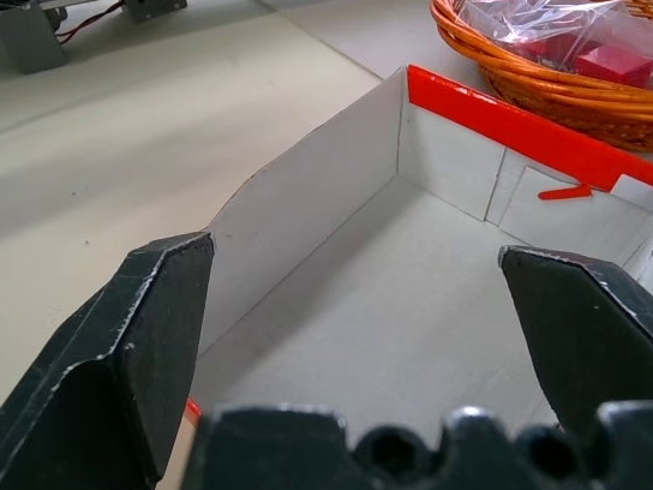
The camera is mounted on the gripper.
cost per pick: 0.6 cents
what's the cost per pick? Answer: 0.6 cents
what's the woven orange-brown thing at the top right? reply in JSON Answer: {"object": "wicker basket"}
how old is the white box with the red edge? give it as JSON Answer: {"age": null, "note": "can't tell from the photo"}
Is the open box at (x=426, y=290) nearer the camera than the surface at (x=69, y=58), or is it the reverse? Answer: The open box at (x=426, y=290).
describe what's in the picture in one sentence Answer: Two dark gripper fingers are over an empty white open box with a red rim on a pale surface, with a woven basket holding a clear plastic bag and red items behind it.
